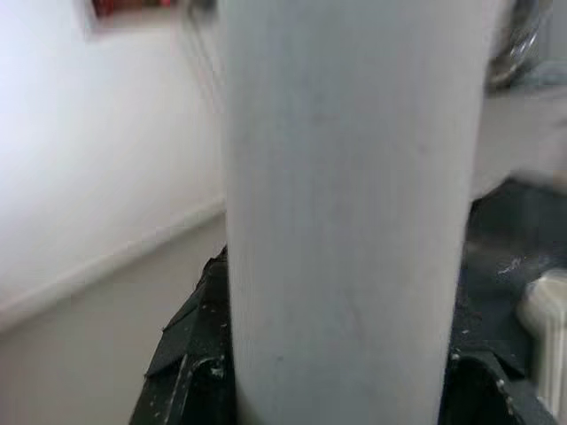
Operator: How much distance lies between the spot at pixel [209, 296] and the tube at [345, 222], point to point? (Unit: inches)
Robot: 1.4 in
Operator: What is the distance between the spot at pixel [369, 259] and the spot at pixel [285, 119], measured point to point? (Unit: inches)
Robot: 1.0 in
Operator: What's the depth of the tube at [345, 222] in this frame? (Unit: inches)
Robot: 2.1 in
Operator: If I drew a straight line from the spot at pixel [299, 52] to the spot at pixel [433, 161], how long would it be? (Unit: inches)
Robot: 1.0 in
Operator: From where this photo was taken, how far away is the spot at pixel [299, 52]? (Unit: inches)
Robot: 2.0 in
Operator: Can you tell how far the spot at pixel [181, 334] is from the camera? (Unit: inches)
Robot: 2.6 in
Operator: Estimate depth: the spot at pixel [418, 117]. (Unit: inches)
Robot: 2.1 in
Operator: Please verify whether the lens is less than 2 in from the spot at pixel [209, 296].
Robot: Nope
